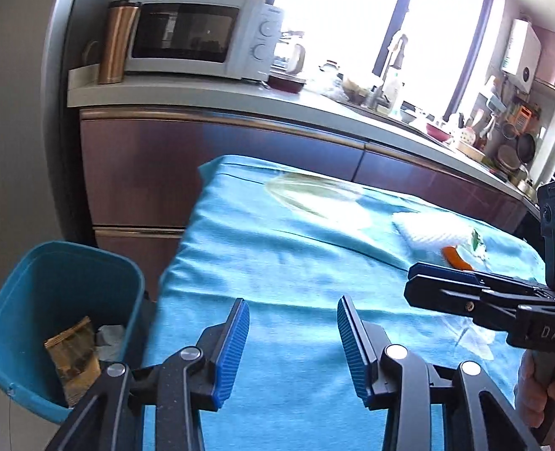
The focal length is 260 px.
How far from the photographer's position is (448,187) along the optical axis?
0.837 m

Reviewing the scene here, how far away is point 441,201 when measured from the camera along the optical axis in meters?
0.871

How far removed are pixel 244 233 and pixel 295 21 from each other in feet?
3.854

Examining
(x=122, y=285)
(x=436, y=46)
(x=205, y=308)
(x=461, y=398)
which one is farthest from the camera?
(x=436, y=46)

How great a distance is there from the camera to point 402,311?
0.224 meters

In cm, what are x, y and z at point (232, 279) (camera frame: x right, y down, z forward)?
(-3.8, 4.4, 20.8)

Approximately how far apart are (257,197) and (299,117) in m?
0.329

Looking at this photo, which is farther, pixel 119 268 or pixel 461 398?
pixel 119 268

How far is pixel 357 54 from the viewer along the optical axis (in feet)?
3.541

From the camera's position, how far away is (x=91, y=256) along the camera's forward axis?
0.252m

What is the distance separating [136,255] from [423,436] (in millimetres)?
779

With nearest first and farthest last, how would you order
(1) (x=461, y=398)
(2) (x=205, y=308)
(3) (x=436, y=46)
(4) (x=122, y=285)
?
(1) (x=461, y=398) → (2) (x=205, y=308) → (4) (x=122, y=285) → (3) (x=436, y=46)

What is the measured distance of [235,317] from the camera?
4.10 inches

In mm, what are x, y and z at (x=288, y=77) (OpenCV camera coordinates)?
(27, -462, 715)

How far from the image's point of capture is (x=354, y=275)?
0.253 m

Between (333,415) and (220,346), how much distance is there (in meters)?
0.111

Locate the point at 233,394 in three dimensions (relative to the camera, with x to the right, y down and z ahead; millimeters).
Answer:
(-28, 103, 133)

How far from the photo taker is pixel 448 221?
0.341 meters

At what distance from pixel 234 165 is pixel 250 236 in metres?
0.161

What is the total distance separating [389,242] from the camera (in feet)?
1.054

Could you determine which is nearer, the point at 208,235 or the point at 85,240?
the point at 208,235

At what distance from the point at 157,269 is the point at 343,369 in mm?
703

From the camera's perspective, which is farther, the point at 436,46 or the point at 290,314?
the point at 436,46
